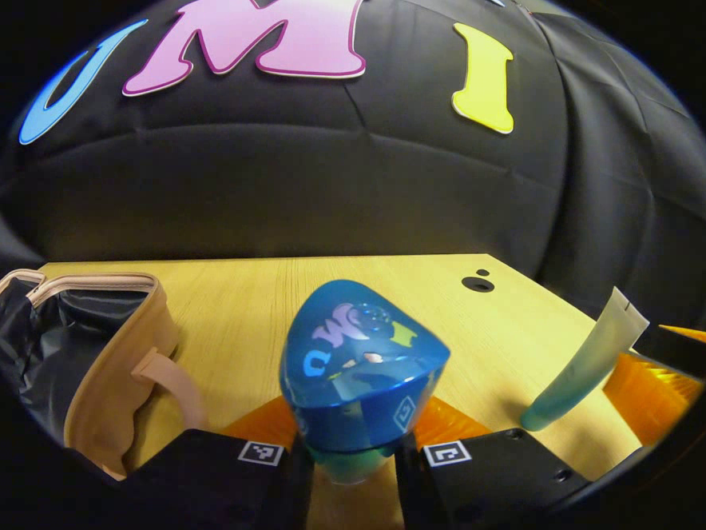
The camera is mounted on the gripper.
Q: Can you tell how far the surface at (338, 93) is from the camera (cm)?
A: 27.1 cm
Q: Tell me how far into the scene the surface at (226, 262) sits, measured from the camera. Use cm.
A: 40.2 cm
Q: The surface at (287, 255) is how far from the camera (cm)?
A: 43.4 cm
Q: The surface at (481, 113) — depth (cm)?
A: 32.3 cm
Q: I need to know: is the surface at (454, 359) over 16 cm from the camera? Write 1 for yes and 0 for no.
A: 1
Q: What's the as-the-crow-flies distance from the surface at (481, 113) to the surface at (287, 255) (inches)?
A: 17.5 in
